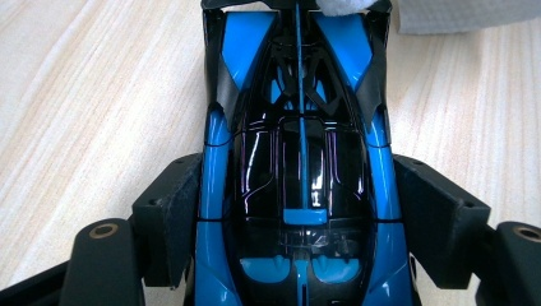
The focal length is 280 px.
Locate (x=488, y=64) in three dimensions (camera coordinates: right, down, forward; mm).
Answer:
(104, -42, 131)

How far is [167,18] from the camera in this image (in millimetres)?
138

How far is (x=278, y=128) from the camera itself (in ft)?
0.259

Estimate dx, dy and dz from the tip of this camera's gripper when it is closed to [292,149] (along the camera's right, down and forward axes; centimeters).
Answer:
(-0.3, -0.8, -3.7)

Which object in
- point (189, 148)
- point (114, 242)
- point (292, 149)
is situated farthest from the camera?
point (189, 148)

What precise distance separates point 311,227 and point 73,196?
0.096 metres

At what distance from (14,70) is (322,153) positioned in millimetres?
147

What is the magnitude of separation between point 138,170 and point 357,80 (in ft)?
0.294

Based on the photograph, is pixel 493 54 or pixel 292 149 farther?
pixel 493 54

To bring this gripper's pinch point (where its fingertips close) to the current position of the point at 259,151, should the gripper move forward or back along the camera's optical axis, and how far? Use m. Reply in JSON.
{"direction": "back", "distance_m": 0.035}

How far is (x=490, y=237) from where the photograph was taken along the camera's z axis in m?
0.061

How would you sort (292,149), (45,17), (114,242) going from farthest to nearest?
(45,17) > (292,149) > (114,242)

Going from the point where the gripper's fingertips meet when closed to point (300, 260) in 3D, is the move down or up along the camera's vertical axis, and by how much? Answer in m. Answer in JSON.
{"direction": "down", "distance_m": 0.020}

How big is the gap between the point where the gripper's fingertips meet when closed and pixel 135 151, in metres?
0.066

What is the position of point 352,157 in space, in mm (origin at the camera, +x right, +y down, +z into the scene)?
(23, 1, 78)

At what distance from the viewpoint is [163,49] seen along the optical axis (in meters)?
0.132

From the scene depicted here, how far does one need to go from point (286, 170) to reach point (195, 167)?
26mm

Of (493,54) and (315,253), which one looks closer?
(315,253)

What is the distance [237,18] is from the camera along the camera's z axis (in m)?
0.090

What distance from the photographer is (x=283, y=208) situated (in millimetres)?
72

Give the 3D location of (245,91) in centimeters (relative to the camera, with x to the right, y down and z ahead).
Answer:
(-0.8, -1.9, 8.3)

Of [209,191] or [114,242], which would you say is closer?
[114,242]

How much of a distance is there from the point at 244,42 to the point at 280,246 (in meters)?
0.062

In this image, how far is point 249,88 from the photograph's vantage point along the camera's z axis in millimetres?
84

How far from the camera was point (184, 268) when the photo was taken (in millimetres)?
72

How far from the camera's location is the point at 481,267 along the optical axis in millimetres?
61
